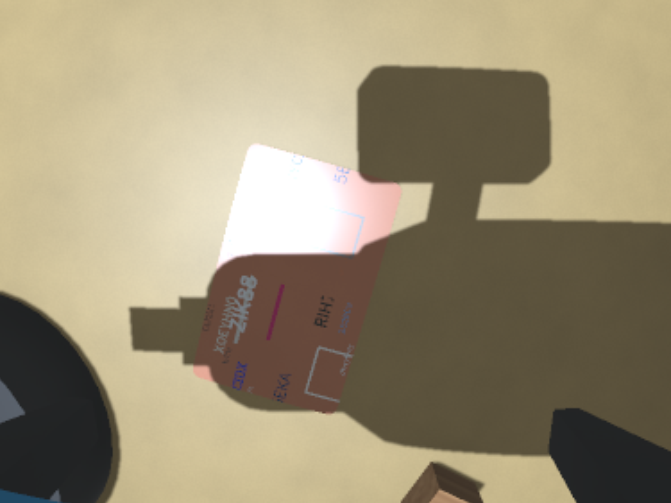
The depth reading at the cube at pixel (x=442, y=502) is 18 cm.
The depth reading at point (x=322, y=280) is 19 cm.
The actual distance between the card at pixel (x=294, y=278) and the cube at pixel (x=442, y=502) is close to 9 cm.
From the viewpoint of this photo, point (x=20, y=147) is 19 cm away.
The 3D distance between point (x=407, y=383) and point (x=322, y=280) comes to 5 cm.
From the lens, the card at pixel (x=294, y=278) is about 19 cm away.
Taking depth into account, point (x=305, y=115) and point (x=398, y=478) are 14 cm apart.
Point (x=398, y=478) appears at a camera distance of 20 cm.
